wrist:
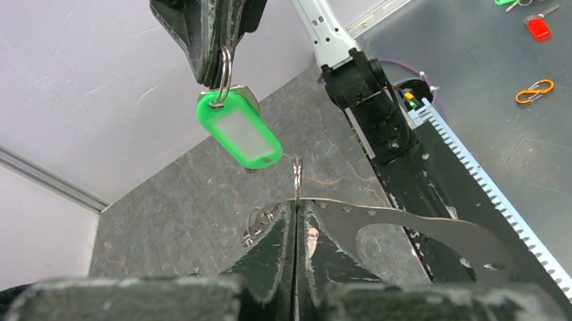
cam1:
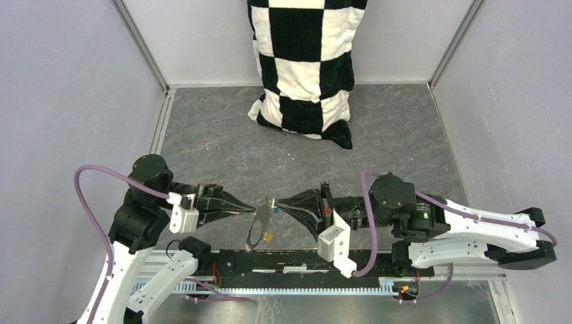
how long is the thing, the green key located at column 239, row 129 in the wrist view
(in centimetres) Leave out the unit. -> 4.0
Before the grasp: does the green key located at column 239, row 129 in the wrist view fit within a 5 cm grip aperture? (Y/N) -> Y
